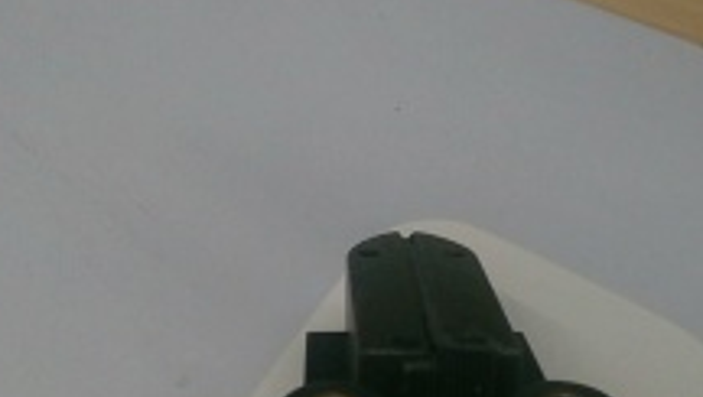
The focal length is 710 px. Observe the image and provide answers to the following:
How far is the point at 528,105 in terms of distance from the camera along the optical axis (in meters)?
0.191

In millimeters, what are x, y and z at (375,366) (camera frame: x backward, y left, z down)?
(-73, -2, 17)

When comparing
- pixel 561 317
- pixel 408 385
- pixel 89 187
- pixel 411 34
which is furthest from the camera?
pixel 411 34

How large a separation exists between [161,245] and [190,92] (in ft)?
0.164

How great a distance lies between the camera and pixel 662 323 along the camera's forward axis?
116 mm

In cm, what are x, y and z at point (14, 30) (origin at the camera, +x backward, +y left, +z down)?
(-20.9, 10.0, -4.9)

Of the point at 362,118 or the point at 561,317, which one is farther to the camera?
the point at 362,118

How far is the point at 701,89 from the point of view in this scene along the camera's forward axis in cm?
19.4

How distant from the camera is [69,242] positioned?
163 millimetres

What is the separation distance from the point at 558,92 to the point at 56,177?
13.2cm

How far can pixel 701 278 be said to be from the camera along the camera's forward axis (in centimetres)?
15.9

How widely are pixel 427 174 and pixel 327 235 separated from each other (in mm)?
31

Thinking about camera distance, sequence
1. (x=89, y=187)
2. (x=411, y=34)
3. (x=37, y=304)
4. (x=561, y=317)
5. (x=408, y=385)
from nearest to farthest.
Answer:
(x=408, y=385) < (x=561, y=317) < (x=37, y=304) < (x=89, y=187) < (x=411, y=34)

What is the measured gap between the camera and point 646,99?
0.191 meters

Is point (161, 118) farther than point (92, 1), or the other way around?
point (92, 1)

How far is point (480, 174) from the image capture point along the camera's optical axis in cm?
17.7

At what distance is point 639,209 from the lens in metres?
0.171

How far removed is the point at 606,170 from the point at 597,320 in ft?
0.231

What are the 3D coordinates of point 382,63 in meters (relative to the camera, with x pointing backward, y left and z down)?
(-0.201, -0.008, -0.037)

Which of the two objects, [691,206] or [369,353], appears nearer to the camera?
[369,353]

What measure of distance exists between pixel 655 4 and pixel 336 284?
0.163m

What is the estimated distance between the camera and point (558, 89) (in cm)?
19.4

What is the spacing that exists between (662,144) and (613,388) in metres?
0.093
